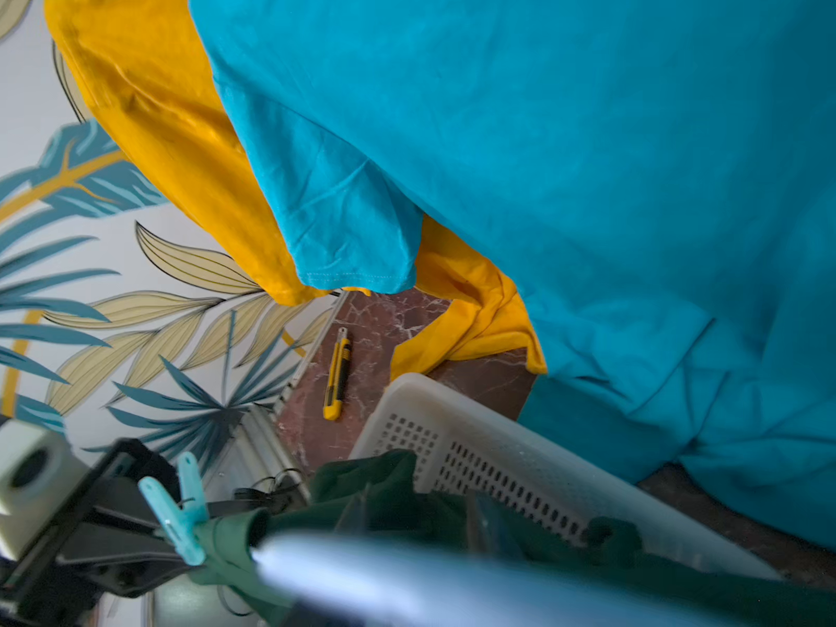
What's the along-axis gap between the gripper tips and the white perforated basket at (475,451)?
24.2 cm
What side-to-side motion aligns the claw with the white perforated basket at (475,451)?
6.8 cm right
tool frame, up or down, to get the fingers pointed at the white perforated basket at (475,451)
down
